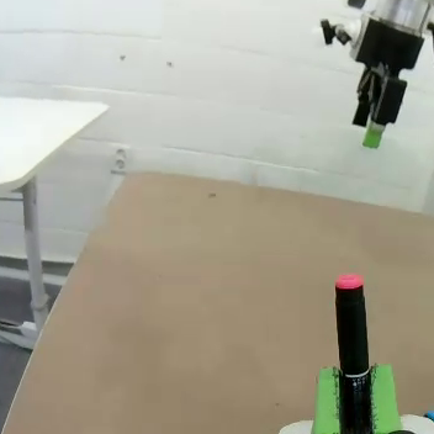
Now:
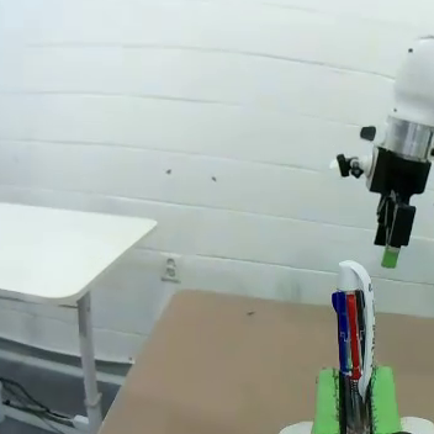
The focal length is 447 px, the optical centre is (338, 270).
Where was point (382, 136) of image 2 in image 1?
[373, 3]
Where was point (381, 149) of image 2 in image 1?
[371, 18]
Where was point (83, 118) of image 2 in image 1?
[34, 6]
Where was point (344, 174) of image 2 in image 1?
[328, 41]
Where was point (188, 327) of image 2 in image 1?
[142, 209]
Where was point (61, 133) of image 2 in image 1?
[10, 23]
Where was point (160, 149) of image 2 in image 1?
[115, 35]
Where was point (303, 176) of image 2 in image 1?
[266, 64]
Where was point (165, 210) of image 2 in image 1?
[117, 98]
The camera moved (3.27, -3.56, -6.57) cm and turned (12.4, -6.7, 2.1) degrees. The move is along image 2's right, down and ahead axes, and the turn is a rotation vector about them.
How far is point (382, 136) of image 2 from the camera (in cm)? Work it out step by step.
In image 1: (373, 3)
Lens distortion: too large to triangulate
Depth ~ 62.1 cm
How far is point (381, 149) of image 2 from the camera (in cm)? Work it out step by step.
In image 1: (371, 18)
Lens distortion: too large to triangulate
Depth ~ 62.0 cm
